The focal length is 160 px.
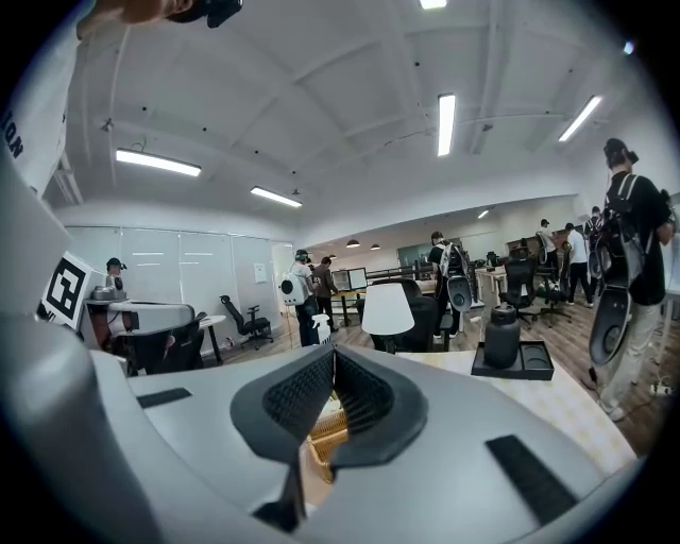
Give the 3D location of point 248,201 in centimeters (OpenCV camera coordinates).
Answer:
(-228.1, -173.5, 364.4)

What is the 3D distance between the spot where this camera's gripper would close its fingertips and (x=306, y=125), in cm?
332.9

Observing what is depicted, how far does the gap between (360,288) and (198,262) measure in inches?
130.21

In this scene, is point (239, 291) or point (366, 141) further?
point (239, 291)

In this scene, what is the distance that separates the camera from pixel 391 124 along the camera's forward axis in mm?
2268

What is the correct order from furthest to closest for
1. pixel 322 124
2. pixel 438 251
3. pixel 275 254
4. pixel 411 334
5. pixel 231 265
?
pixel 275 254 → pixel 231 265 → pixel 322 124 → pixel 438 251 → pixel 411 334

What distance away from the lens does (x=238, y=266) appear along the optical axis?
10.760 ft

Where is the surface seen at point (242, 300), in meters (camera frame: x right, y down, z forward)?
(-2.091, 0.691, 3.240)

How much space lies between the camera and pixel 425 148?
2.727 m

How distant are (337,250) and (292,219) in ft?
6.577

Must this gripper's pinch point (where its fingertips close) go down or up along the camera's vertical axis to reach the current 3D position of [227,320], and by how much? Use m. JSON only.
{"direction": "down", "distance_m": 0.988}

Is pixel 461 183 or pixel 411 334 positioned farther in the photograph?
pixel 461 183

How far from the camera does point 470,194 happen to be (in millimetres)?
2607

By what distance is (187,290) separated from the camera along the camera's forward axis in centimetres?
227.2

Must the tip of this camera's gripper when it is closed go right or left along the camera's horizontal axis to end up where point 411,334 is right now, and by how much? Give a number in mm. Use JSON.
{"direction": "right", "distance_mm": 457}

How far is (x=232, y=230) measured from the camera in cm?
324.1

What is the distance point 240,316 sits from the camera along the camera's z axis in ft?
9.345

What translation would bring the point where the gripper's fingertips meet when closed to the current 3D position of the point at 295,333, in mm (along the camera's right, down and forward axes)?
(-922, 1389, 3312)

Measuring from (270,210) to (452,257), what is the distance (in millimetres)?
4422

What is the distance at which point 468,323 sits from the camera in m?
2.245

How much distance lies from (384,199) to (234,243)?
361.4 cm

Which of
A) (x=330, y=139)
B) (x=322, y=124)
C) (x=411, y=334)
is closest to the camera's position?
(x=411, y=334)

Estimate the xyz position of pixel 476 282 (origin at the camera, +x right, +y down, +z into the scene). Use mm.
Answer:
(3349, 315, 3159)

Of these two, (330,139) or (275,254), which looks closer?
(330,139)

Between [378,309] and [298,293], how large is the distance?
1.456 meters

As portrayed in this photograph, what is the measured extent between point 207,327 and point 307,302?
214.4cm

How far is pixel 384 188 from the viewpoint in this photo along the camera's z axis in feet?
11.652
